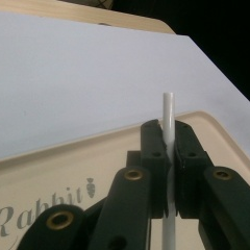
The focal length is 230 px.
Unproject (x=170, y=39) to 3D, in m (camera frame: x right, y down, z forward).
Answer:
(0.111, -0.209, 0.540)

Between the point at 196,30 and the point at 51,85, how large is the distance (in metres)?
1.07

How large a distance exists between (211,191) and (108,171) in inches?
7.04

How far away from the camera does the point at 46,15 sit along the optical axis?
40.7 cm

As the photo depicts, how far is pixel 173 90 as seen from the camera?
0.40 meters

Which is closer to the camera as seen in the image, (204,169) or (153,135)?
(204,169)

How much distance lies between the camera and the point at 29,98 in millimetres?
254

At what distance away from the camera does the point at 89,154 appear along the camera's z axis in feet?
0.78

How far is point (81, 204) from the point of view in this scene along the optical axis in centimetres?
20.2

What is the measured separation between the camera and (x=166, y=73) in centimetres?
42.4

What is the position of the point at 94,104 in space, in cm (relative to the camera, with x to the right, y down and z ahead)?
(-3.8, -2.6, 29.0)

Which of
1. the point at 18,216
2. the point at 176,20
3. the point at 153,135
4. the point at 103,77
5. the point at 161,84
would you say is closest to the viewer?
the point at 153,135

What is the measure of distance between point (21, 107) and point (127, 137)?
0.395 feet

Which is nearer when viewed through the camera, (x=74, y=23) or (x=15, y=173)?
(x=15, y=173)

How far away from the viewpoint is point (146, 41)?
47.1cm

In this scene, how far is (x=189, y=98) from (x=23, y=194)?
1.018 feet

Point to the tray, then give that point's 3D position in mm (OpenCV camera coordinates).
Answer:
(15, 182), at (-90, 47, 191)

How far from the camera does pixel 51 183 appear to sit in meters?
0.20

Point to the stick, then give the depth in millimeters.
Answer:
[169,118], 95 millimeters
